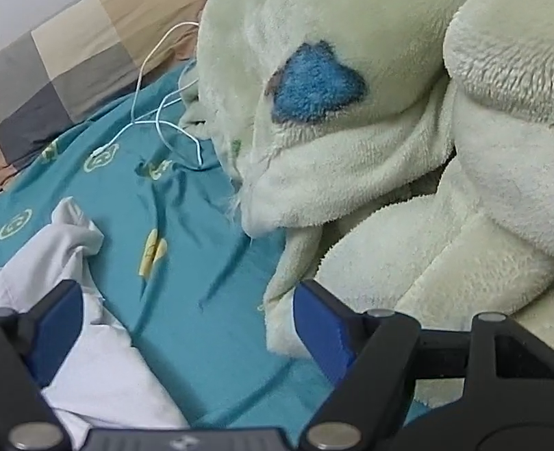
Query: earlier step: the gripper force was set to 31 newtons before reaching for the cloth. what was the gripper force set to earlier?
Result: it was set to 31 newtons.
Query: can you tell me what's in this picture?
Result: a gripper with blue pads is over a teal bed sheet with a big pale plush toy, a white cloth, a thin white cable and a checked fabric item on it.
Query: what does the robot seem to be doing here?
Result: tidying up a bed
Query: So how far away from us is the spot at <493, 354> in this picture (centimetres)? Return JSON.
Result: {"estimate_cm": 8.1}
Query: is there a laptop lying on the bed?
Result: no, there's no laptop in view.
